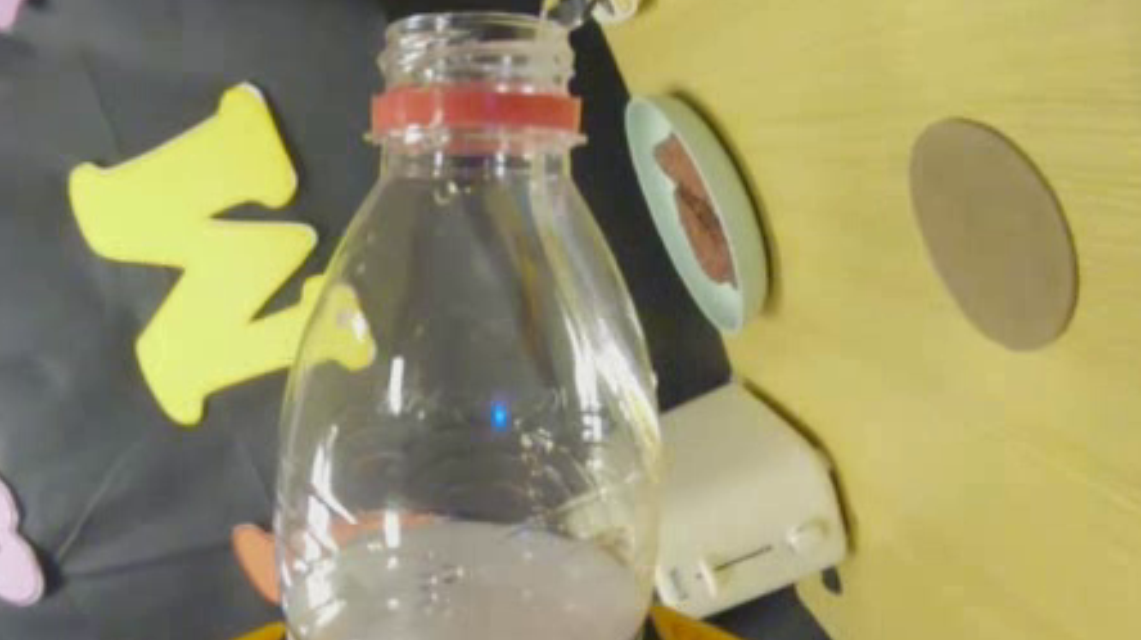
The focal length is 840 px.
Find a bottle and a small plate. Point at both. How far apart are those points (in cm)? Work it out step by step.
Bottle: pixel (468, 415), depth ≈ 9.9 cm
Small plate: pixel (731, 214), depth ≈ 52.9 cm
Offset across the image ≈ 19.5 cm
Depth offset = 52.9 − 9.9 = 43.0 cm
Distance = √(offset across the image² + depth offset²) = √(19.5² + 43.0²) = 47.2 cm
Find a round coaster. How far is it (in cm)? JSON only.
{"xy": [995, 227], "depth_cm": 27.0}
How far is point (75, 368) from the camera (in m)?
1.016
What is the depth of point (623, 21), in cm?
64.5
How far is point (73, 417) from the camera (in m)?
1.032
